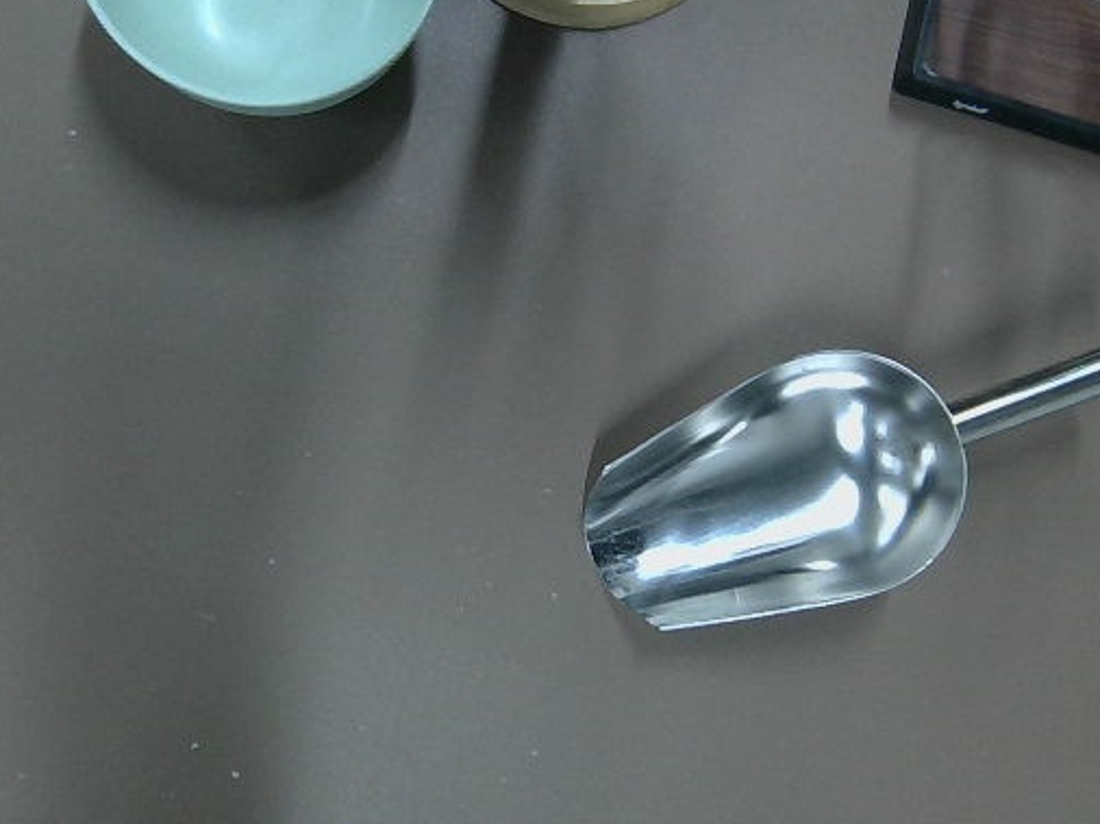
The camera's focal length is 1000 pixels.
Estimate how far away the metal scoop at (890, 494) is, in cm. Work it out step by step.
True size ~ 9.1 cm
Opposite edges: (859, 352), (909, 577)
Size in the image = sqrt((909 - 859)**2 + (577 - 352)**2) = 230 px
Distance = focal length * true size / size in the image = 1000 * 9.1 / 230 = 39.6 cm
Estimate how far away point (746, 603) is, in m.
0.405
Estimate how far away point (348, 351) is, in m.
0.409
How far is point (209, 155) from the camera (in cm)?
40.8
